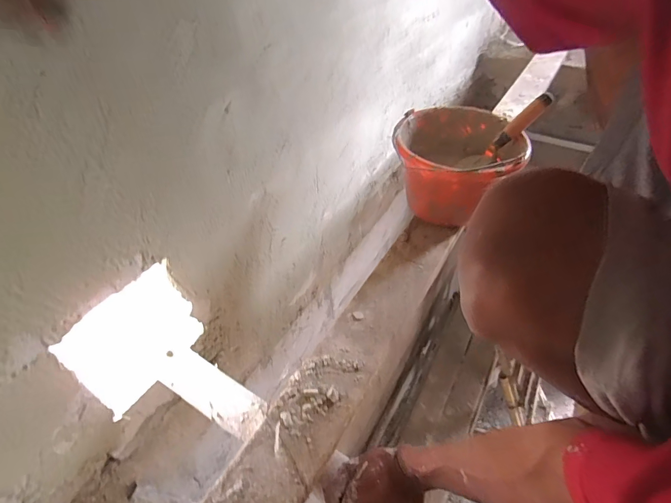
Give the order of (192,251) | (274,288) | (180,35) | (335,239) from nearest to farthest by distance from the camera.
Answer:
(180,35) < (192,251) < (274,288) < (335,239)

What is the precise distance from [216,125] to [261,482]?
0.501 meters

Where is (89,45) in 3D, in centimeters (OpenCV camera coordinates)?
(-25.6, -21.4, 39.5)

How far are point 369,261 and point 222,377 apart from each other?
916mm

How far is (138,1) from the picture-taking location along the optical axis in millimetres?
420

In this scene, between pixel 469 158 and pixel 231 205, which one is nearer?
pixel 231 205

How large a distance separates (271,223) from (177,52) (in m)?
0.367

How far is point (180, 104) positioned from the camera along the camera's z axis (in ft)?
1.729

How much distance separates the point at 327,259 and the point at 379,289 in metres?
0.494

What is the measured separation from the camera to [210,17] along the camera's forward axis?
524mm

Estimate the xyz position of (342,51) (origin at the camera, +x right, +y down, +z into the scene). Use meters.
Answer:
(0.016, -0.424, 0.804)

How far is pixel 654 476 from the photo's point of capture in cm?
19.8

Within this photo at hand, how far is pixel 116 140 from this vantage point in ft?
1.537

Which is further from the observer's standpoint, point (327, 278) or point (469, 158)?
point (327, 278)

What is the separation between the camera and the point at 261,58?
0.617m

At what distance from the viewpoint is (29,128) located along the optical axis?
0.387 m

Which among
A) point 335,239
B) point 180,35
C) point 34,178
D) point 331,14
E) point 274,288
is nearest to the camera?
point 34,178

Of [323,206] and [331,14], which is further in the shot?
[323,206]

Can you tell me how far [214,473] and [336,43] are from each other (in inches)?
42.17

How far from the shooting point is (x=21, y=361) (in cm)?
46.6

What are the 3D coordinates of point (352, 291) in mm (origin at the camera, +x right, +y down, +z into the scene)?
(63, 144, 1375)

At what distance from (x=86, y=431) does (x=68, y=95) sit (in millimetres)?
496

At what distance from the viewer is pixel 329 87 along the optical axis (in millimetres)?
812
